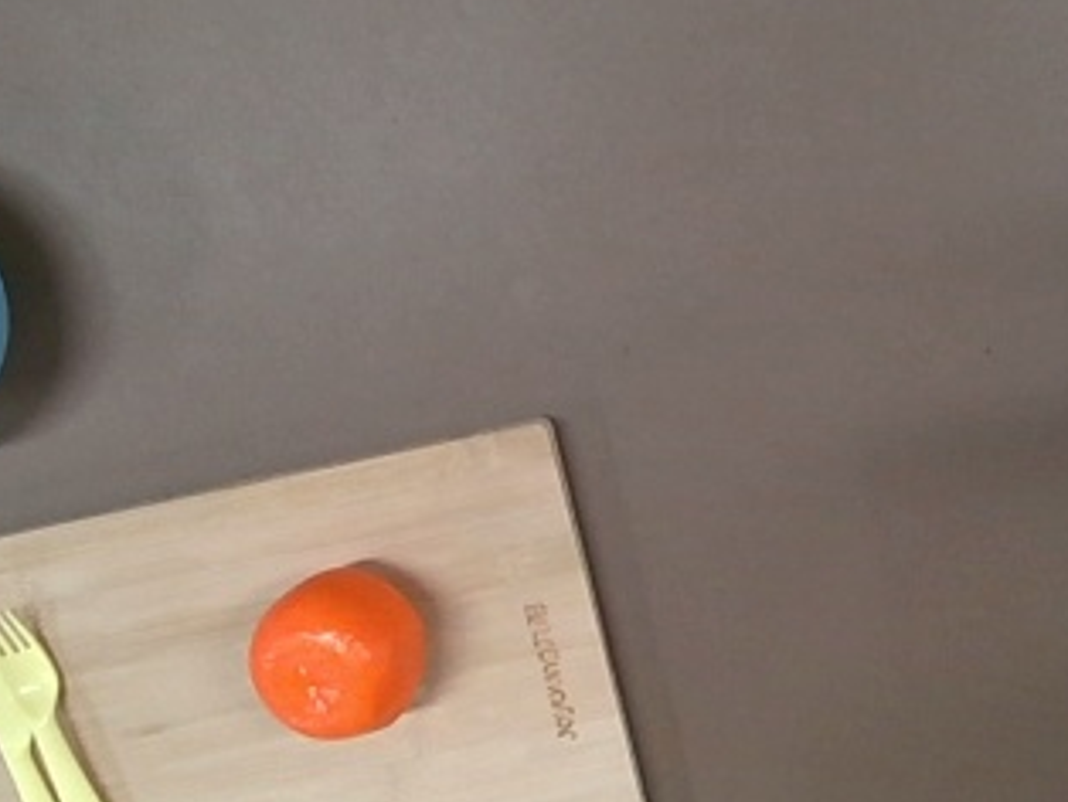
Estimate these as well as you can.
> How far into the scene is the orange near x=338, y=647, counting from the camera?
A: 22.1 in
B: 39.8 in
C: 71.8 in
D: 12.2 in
A
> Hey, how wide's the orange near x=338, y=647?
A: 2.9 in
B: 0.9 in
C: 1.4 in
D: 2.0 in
A
